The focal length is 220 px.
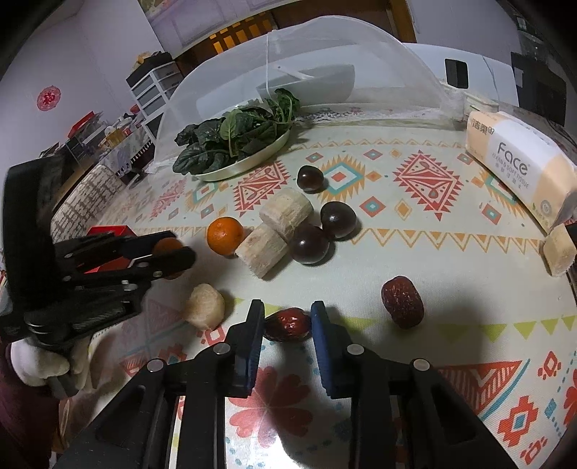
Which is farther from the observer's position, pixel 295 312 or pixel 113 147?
pixel 113 147

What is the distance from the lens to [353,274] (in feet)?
0.462

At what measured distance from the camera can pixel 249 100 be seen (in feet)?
1.457

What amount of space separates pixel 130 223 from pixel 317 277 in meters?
0.366

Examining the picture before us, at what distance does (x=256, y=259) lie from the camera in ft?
0.475

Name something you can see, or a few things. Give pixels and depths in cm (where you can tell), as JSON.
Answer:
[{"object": "tissue pack", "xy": [519, 162]}, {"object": "red date", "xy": [289, 325], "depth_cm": 11.4}, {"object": "small pale chunk", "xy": [204, 305], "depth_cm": 14.3}]

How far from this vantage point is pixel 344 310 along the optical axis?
0.419 feet

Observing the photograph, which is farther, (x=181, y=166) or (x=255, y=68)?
(x=255, y=68)

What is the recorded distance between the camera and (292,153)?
27.0 cm

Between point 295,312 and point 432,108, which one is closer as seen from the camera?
point 295,312

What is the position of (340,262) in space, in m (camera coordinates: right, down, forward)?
(0.038, 0.009, 0.150)

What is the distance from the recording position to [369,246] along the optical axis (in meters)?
0.150

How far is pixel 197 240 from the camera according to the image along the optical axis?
0.220 m

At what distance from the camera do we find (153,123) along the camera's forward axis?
1209 mm

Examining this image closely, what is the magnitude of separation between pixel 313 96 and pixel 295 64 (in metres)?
0.167

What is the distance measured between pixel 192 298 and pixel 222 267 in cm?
4.3

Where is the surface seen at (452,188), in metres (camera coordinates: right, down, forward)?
(0.152, -0.055, 0.154)

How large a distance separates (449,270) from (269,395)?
0.137 meters
